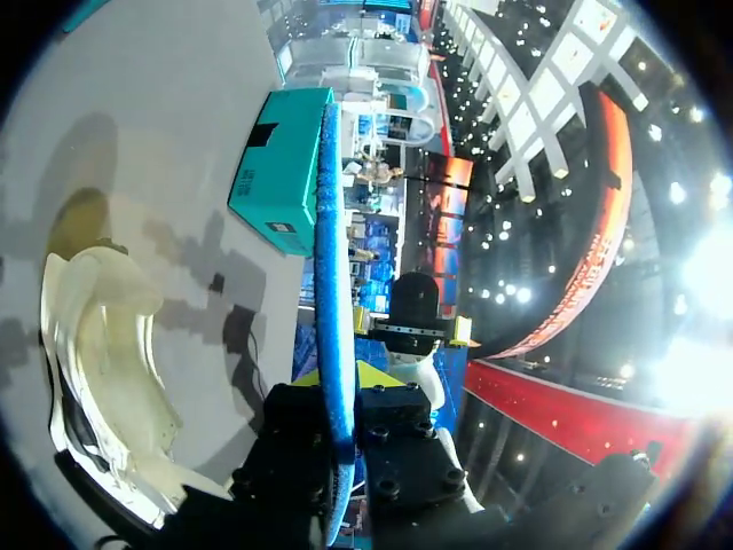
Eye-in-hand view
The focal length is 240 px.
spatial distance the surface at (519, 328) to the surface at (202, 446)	5.51 metres
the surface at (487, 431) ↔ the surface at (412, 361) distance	6.05 metres
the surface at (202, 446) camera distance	0.27 metres
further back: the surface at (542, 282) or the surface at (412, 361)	The surface at (542, 282)
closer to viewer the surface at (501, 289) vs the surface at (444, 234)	The surface at (501, 289)
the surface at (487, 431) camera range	4.28 metres
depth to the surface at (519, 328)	4.27 metres
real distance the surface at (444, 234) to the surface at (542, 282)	2.95 metres
